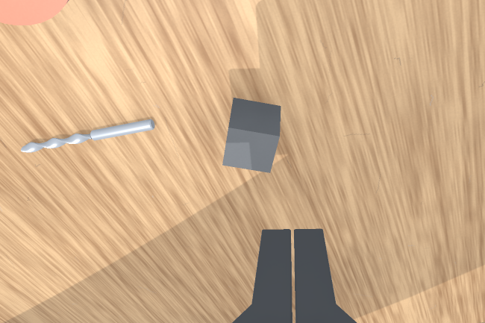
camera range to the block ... 7.1 in.
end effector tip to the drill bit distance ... 4.2 in.
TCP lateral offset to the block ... 0.6 in to the left.
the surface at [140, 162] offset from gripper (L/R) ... 2.8 in to the left.
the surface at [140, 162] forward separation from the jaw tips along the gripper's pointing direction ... 2.6 in.
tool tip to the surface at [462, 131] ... 3.9 in.
